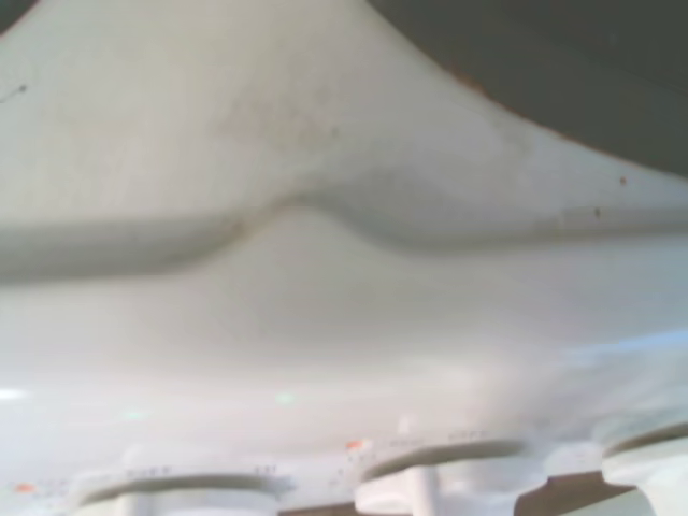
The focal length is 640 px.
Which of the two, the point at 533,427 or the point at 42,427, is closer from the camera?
the point at 42,427

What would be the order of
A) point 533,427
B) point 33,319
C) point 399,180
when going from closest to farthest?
point 33,319 < point 399,180 < point 533,427

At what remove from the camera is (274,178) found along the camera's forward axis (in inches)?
4.82

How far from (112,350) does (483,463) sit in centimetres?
8.9

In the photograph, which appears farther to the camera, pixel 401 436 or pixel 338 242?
pixel 401 436

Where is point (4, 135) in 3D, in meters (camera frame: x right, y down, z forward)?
(-0.062, -0.023, 0.117)

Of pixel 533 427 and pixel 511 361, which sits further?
pixel 533 427

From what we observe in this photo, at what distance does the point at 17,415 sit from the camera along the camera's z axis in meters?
0.108

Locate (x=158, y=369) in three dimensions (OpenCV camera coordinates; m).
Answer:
(-0.032, 0.018, 0.108)

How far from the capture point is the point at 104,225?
11.8cm

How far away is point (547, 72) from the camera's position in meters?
0.129

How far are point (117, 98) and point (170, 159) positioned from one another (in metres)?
0.014

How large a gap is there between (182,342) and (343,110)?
0.053 m

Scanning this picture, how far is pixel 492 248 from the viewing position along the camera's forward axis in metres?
0.119

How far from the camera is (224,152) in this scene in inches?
4.78

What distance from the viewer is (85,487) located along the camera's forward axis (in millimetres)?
141

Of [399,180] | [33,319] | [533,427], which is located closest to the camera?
[33,319]

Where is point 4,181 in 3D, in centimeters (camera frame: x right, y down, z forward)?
(-6.2, -1.4, 11.6)

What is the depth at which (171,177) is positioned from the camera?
0.120 m

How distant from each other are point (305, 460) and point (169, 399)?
0.153 ft

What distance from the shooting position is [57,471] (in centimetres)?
12.9

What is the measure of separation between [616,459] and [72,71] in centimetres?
16.2

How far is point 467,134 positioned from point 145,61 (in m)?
0.063
